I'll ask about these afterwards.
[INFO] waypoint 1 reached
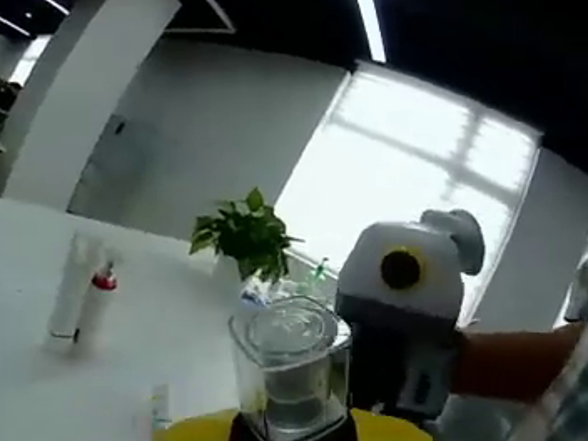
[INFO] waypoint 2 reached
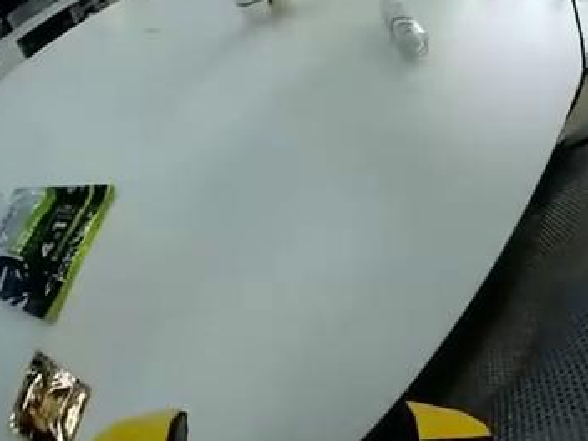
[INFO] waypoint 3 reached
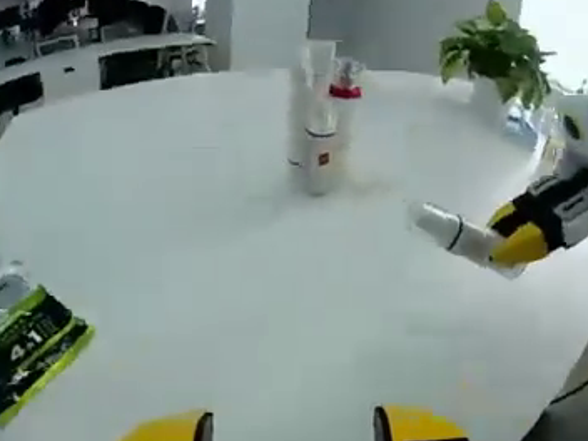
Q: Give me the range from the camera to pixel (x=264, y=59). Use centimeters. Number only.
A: 268.6
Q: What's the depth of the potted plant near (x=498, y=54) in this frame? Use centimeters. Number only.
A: 83.9
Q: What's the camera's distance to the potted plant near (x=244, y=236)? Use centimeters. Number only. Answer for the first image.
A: 121.6
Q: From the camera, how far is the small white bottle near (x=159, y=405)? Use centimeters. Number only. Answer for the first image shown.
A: 42.6
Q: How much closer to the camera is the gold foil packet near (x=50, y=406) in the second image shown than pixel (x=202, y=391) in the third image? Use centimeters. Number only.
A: 6.2
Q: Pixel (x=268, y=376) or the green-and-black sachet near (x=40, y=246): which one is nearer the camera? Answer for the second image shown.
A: pixel (x=268, y=376)
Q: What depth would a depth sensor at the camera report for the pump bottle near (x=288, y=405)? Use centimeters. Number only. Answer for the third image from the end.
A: 8.9
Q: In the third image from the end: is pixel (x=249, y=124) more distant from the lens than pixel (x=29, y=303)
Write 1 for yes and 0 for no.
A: 1
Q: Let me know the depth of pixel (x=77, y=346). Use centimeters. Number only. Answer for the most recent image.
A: 22.5
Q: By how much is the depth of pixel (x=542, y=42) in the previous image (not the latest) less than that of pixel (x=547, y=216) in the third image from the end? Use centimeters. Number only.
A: 193.4
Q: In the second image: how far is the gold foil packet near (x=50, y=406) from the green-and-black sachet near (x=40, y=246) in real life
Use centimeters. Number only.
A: 13.3
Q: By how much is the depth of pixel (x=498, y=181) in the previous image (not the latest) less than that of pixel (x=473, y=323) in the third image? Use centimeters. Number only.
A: 8.3
